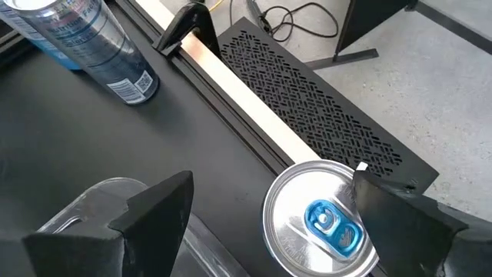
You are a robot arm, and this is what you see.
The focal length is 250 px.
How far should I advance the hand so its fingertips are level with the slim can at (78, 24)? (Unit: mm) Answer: About 101 mm.
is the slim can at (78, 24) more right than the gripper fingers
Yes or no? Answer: No
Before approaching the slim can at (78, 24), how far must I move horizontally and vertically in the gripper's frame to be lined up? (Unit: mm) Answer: Left: 136 mm; up: 71 mm.
